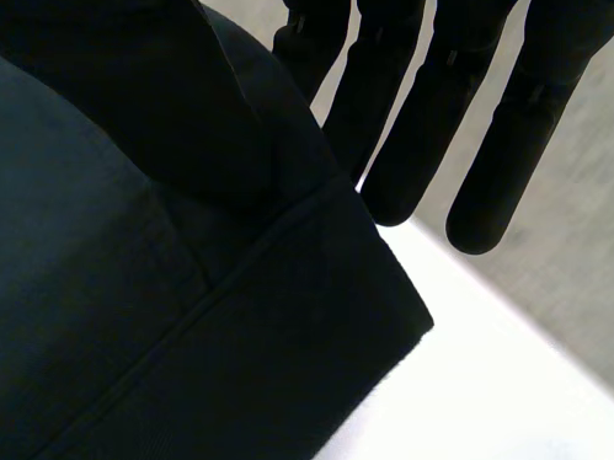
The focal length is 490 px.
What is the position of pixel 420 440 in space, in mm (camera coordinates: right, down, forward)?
(79, 147, 331)

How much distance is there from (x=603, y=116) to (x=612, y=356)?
0.288 metres

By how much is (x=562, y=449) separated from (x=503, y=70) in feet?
1.422

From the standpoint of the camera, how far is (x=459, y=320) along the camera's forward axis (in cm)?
50.9

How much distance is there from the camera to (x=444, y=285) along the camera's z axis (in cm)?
56.1

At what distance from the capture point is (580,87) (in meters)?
0.551

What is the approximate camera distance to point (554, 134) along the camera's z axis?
0.573m

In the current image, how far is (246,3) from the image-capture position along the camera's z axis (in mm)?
796

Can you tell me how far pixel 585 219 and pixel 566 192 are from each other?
0.039 m

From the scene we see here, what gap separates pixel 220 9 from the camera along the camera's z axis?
830mm

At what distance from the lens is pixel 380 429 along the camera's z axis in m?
0.320

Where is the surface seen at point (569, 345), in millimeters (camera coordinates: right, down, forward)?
(332, 146, 597)

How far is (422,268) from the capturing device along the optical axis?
56.4 cm

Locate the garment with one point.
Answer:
(95, 354)

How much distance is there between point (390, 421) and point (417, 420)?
27 millimetres
